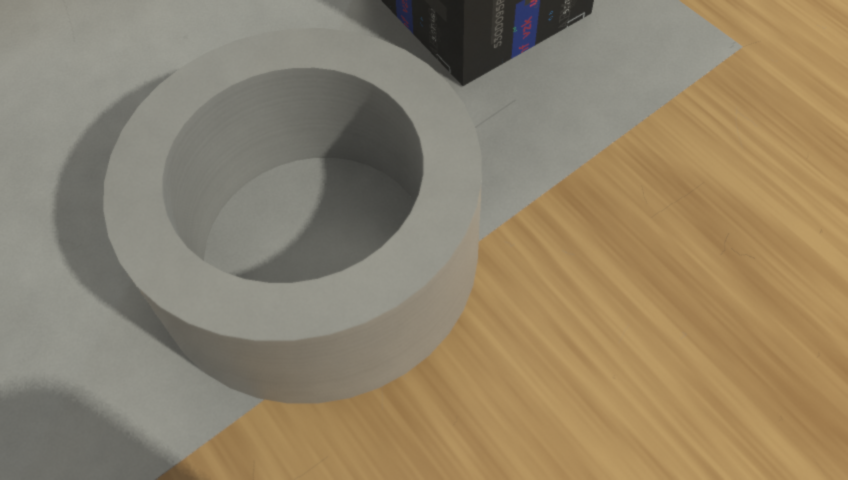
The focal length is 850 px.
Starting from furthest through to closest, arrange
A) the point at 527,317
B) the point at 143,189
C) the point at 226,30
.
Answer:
the point at 226,30 > the point at 527,317 > the point at 143,189

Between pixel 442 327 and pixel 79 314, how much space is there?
0.120m

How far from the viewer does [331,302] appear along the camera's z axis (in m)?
0.225

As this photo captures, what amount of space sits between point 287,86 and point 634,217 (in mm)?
125

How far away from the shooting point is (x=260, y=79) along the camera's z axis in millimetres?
267

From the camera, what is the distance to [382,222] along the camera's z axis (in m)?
0.293

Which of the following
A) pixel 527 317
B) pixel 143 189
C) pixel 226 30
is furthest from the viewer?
pixel 226 30

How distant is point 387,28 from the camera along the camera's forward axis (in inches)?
13.34

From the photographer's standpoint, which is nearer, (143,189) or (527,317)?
(143,189)

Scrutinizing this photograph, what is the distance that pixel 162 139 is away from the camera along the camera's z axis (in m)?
0.254

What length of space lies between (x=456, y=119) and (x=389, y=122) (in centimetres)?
2.8

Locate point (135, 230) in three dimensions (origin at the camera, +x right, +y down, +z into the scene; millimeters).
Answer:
(-81, -3, 238)

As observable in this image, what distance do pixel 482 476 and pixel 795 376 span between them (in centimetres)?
10.2

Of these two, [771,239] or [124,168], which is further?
[771,239]

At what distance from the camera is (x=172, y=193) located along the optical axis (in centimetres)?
25.6

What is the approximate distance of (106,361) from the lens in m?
0.270

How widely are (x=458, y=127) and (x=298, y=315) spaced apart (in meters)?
0.075

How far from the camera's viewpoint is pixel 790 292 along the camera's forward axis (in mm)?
276

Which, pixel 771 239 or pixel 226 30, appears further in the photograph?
pixel 226 30

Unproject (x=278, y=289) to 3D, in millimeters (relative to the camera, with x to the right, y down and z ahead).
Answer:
(-39, 13, 227)

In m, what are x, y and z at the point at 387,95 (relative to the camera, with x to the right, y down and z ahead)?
(-0.011, -0.044, 0.261)

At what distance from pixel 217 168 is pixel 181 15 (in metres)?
0.096

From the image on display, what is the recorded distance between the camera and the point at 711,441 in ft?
0.827
